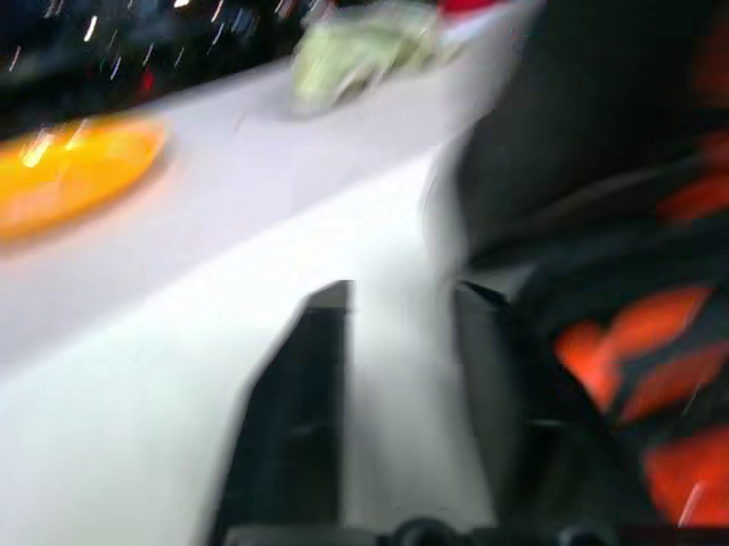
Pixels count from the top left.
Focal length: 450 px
Taking depth into account, what's the distance between the spot at (332, 322) and the spot at (392, 90)? Reply in plain English. -> Going straight from the spot at (332, 322) to the spot at (392, 90) covers 387 mm.
I'd like to know which is nearer the camera: the spot at (695, 479) or the spot at (392, 90). Reply in plain English. -> Comparing the spot at (695, 479) and the spot at (392, 90), the smaller distance from the camera belongs to the spot at (695, 479).
What distance separates the spot at (707, 445) from the camera? Reply in plain English. -> The distance from the camera to the spot at (707, 445) is 92 mm.
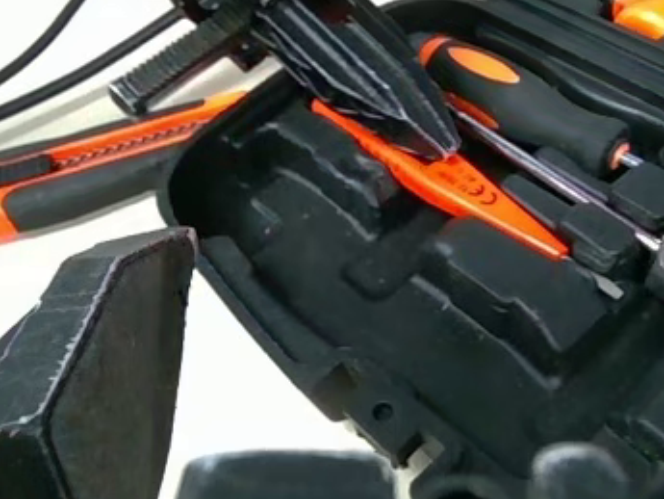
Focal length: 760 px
Taking depth into account, what's the distance between the spot at (83, 197) and the spot at (131, 151)? Reply in plain English. -> Going straight from the spot at (83, 197) to the spot at (131, 151) covers 23 mm.
I'd like to know which is nearer the camera: the spot at (424, 45) or the spot at (580, 311). Reply in plain English. -> Comparing the spot at (424, 45) and the spot at (580, 311), the smaller distance from the camera belongs to the spot at (580, 311).
What distance separates the spot at (131, 151) from the camera? Reply in plain English. -> The distance from the camera to the spot at (131, 151) is 279 mm.
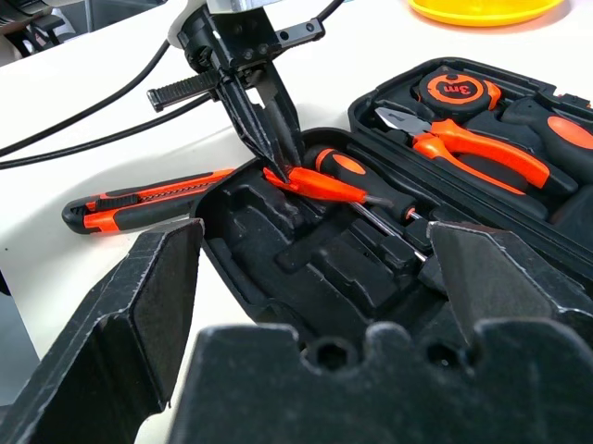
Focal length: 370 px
Taking depth into account, what's the distance between the spot at (89, 359) and the spot at (494, 197)? Reply in plain English. -> Going straight from the spot at (89, 359) to the spot at (494, 197) covers 226 mm.
I'd like to know which is nearer the camera: the spot at (459, 164) or the spot at (187, 249). Reply in plain English. -> Comparing the spot at (459, 164) and the spot at (187, 249), the smaller distance from the camera belongs to the spot at (187, 249).
What distance separates the spot at (243, 86) from the camera? Reply in plain English. -> The distance from the camera to the spot at (243, 86) is 243 mm.
